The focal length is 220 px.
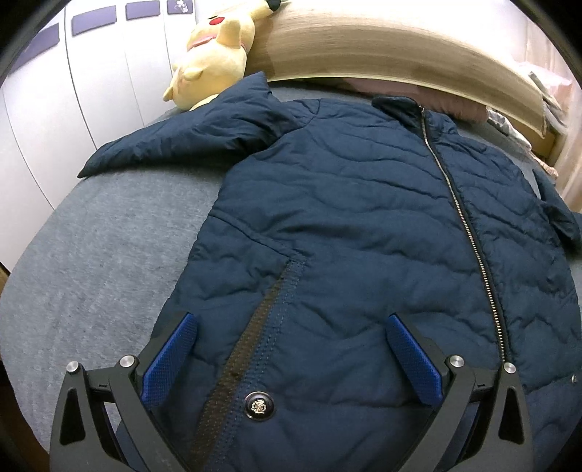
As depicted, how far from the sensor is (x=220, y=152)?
0.633ft

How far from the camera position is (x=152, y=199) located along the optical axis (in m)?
0.189

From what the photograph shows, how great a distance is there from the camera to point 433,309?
0.337 ft

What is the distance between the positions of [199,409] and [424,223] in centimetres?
18.2

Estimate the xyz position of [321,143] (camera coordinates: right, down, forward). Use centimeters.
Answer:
(3.1, -10.6, 20.8)

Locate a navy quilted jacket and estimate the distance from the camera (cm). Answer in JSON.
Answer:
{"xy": [345, 203], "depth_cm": 15.3}

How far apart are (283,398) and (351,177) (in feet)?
0.544

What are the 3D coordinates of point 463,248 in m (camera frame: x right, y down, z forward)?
(0.128, 0.001, 0.128)

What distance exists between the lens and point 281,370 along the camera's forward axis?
3.47 inches

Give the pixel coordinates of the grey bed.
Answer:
(91,261)

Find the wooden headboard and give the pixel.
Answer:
(382,55)

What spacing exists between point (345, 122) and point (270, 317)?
26.1 cm

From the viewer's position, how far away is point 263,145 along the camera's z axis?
0.202 m

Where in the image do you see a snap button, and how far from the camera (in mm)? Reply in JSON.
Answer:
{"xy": [259, 406], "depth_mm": 78}

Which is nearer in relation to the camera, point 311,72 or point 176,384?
point 176,384

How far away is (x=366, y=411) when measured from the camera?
0.241 feet

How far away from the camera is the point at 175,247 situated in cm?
15.1

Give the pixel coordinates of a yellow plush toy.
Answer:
(211, 55)

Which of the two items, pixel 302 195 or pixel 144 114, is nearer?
pixel 302 195

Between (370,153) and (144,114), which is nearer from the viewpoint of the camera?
(370,153)

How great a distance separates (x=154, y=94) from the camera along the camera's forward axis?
98.4 cm

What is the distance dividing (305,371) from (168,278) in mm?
108
